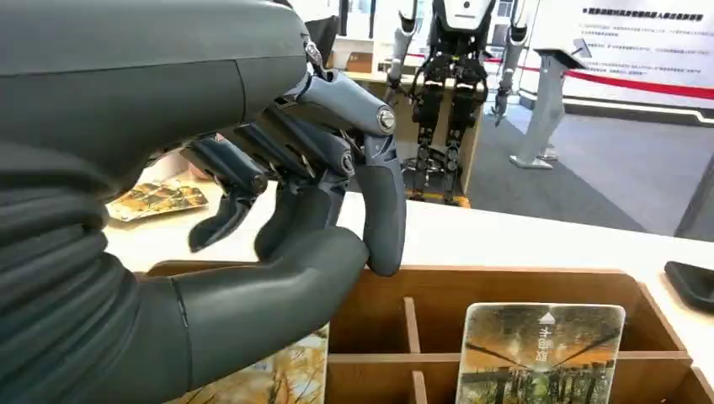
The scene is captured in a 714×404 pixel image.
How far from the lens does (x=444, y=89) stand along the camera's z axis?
1.87 meters

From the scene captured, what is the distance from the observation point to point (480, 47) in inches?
70.98

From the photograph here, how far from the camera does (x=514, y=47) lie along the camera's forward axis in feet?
5.65

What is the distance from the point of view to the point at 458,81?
1.86 metres

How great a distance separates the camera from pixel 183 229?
0.37 meters
